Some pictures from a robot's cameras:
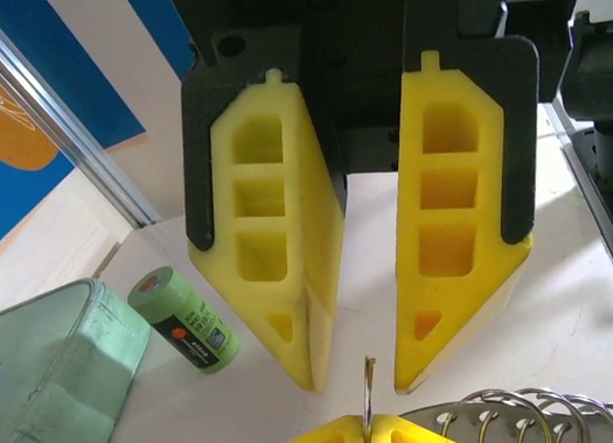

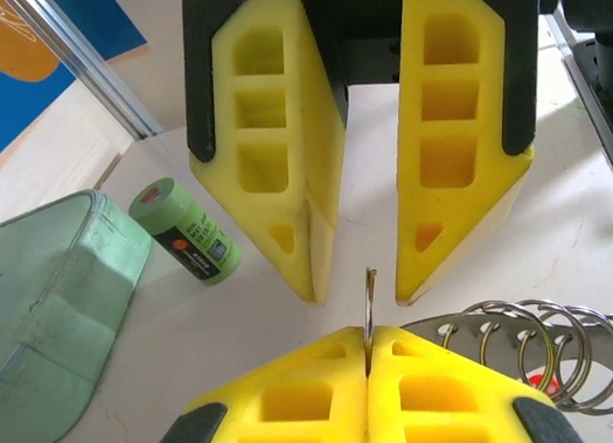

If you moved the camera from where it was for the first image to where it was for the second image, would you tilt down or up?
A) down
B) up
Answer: A)
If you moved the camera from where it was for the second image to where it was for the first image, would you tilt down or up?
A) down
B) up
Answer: B)
